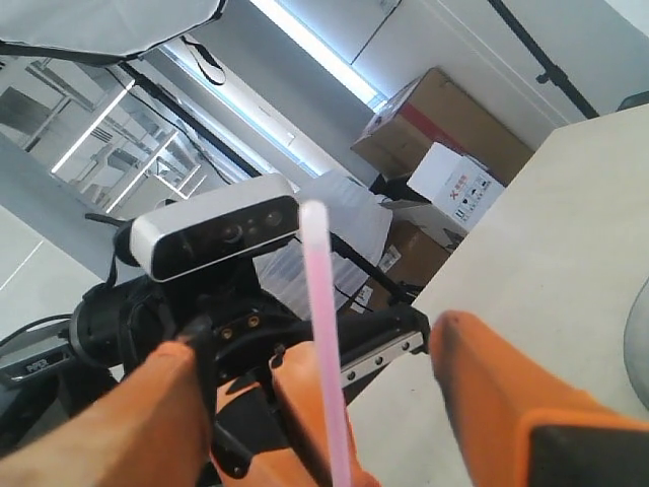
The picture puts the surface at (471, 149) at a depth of eight feet.
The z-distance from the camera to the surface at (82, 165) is fifteen feet.
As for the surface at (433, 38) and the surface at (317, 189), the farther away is the surface at (317, 189).
